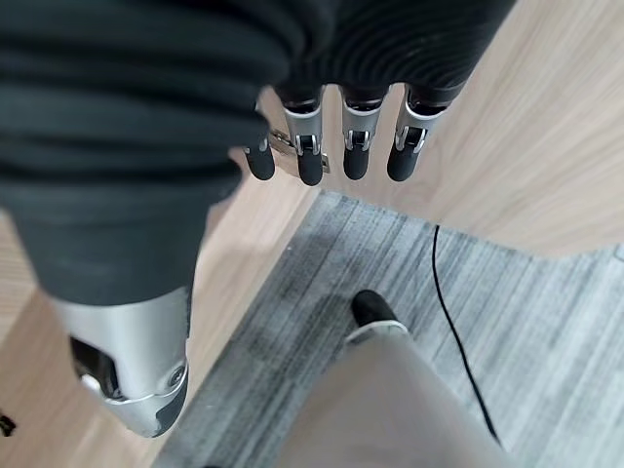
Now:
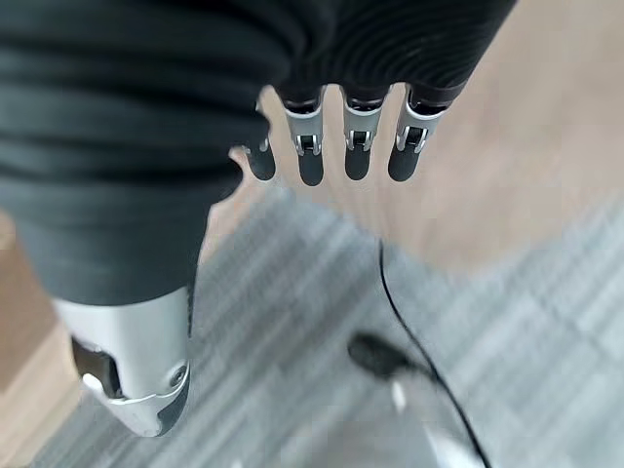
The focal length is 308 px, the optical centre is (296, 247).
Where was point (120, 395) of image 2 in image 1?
on the gripper
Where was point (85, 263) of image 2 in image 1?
on the gripper
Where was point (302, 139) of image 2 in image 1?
on the gripper
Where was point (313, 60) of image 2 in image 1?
on the gripper
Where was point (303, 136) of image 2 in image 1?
on the gripper
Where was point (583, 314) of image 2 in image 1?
out of view
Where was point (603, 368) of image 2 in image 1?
out of view
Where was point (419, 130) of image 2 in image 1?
on the gripper
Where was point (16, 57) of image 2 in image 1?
on the gripper
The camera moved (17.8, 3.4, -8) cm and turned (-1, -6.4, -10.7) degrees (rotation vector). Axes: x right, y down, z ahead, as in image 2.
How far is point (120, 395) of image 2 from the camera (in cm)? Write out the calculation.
Match in image 1: it moves with the camera, so can't triangulate
Depth ≈ 8.8 cm
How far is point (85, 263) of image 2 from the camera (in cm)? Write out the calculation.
Match in image 1: it moves with the camera, so can't triangulate
Depth ≈ 5.9 cm
